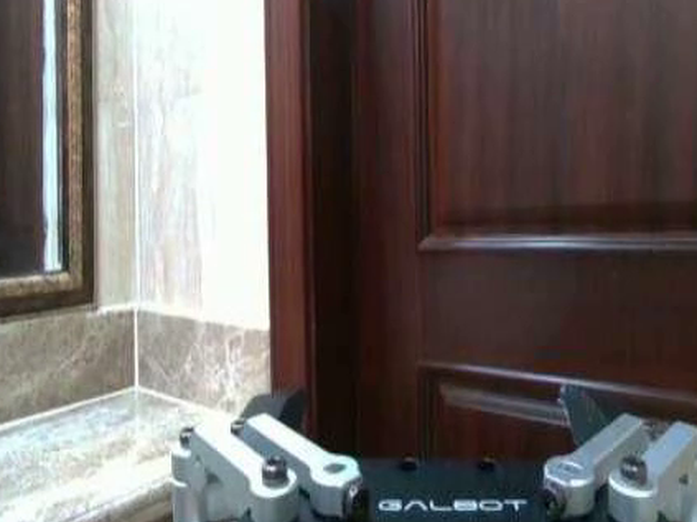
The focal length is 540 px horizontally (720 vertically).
Q1. Say the depth of point 653,200.
A1. 22.2 in

Q2. Where along the depth axis is point 241,300, counting from the camera?
A2. 33.9 in

Q3. Nearer to camera: point 516,519, or point 661,139?
A3. point 516,519

